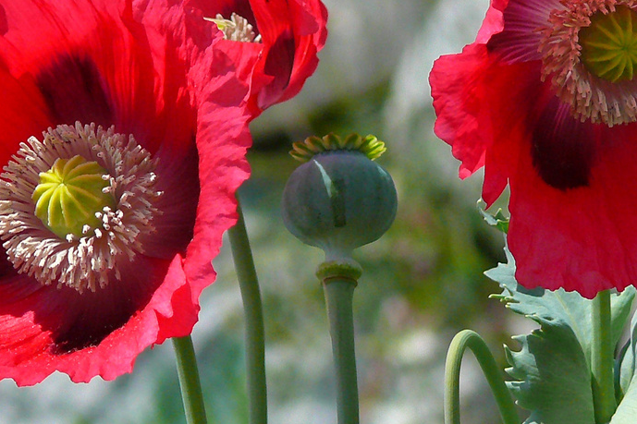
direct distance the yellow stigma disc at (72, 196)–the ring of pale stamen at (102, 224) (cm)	1.4
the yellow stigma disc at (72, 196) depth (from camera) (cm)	41.0
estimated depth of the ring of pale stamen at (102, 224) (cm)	42.1
